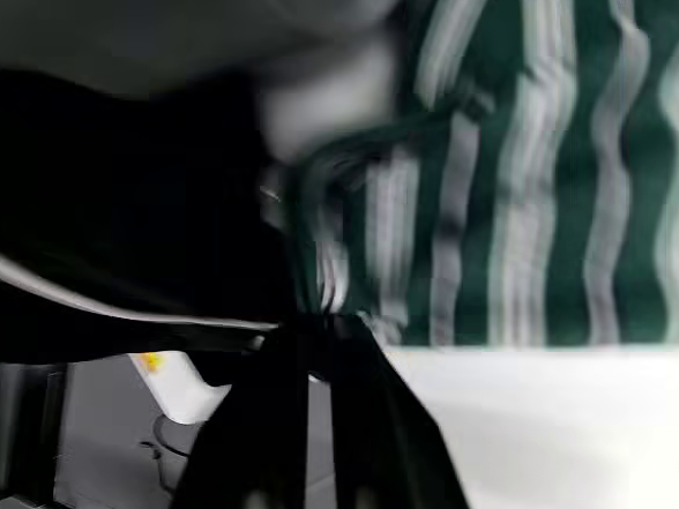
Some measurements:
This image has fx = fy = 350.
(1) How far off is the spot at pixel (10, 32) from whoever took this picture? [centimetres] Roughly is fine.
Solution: 13 centimetres
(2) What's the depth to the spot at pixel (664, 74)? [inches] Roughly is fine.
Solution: 6 inches
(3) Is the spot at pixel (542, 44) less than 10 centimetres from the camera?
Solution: no
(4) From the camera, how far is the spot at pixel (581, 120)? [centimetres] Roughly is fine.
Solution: 16 centimetres
